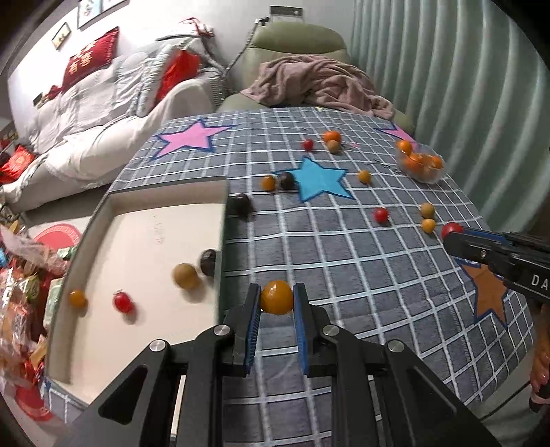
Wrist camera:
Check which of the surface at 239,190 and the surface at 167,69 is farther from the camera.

surface at 167,69

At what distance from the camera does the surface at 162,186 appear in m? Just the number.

0.266

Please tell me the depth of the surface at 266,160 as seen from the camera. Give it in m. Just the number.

0.360

